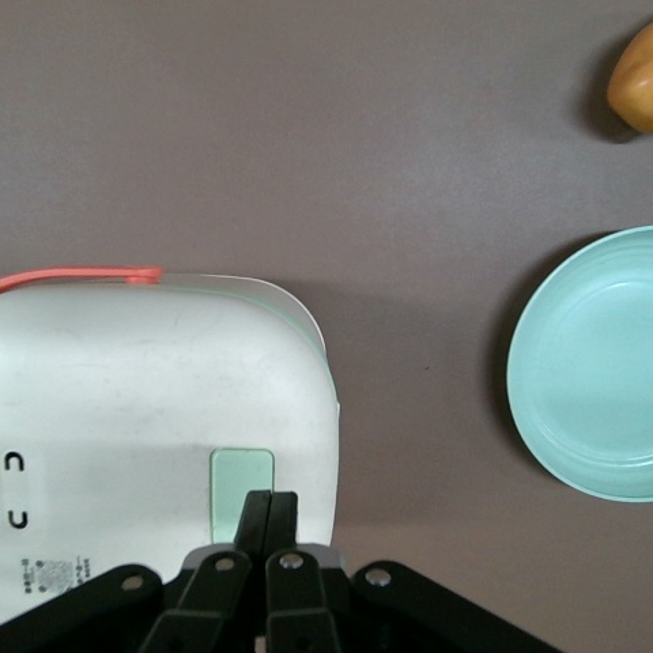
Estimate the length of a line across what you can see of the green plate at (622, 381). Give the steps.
Physical size ≈ 19.3 cm
Edges: (623, 231), (623, 499)
Size in pixels = 499 − 231 = 268 px
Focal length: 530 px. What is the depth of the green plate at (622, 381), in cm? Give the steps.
Distance from the camera = focal length × physical size / size in pixels = 530 × 19.3 / 268 = 38.2 cm
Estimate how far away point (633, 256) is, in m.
0.36
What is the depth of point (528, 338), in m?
0.37
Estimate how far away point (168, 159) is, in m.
0.37
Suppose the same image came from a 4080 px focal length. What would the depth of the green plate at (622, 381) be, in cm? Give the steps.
Distance from the camera = focal length × physical size / size in pixels = 4080 × 19.3 / 268 = 293.8 cm
